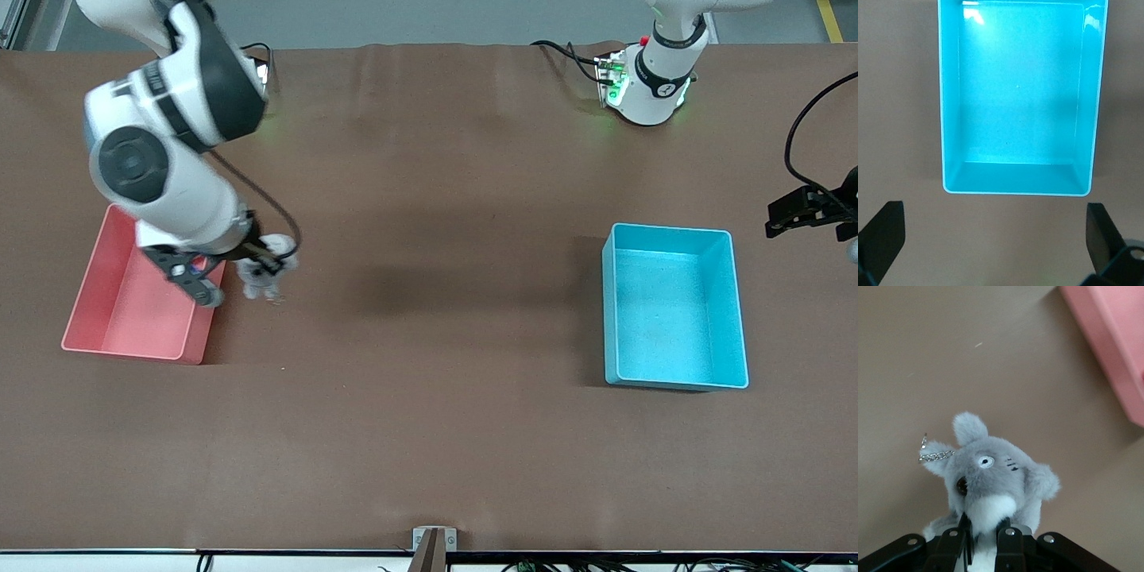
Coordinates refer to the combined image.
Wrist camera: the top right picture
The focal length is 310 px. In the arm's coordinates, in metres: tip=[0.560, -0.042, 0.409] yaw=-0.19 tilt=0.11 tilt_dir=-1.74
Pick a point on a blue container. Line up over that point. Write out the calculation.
Blue container: pixel (1020, 91)
Where the gripper would land: (1008, 92)
Gap right in the picture: about 0.023 m
Gap up in the picture: about 0.002 m
Picture right, in the arm's axes = (cos(yaw), sin(yaw)) = (cos(-0.19), sin(-0.19)) = (0.982, -0.189)
Picture up, in the arm's axes = (-sin(yaw), cos(yaw)) = (0.189, 0.982)
Move = gap right * picture right + gap up * picture up = 0.023 * (0.982, -0.189) + 0.002 * (0.189, 0.982) = (0.023, -0.002) m
Target = tip + move = (0.560, -0.042) + (0.023, -0.002) = (0.583, -0.044) m
Length of the move = sqrt(0.023^2 + (-0.002)^2) = 0.023 m
Already lined up (within 0.02 m)? 0.023 >= 0.02, so no
